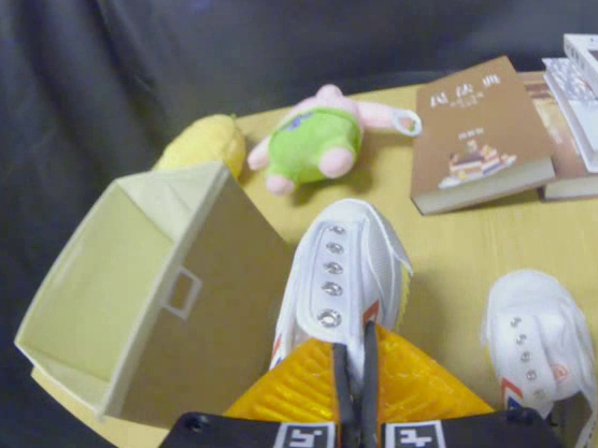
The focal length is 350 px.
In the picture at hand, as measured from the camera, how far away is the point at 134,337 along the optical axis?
0.206 m

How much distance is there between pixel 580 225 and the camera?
0.923ft

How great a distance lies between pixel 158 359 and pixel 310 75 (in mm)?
771

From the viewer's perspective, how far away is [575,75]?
33.2 cm

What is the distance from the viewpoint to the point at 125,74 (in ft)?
2.786

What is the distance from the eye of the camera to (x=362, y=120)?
0.455 meters

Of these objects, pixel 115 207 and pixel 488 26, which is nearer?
pixel 115 207

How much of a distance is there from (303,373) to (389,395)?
0.031m

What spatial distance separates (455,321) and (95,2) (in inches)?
46.32

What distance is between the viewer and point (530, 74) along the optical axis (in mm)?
439

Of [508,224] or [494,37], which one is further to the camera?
[494,37]

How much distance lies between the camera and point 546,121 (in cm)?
34.6

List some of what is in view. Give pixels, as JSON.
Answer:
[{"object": "white shoe", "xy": [343, 276]}, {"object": "cream fabric box", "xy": [153, 290]}]

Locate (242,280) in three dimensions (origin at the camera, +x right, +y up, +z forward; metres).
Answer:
(-0.053, -0.061, 0.323)

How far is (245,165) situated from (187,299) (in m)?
0.383

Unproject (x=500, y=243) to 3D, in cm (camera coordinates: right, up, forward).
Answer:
(20.4, -2.7, 31.9)

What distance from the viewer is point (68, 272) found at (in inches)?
12.94

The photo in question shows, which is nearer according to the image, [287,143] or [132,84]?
[287,143]
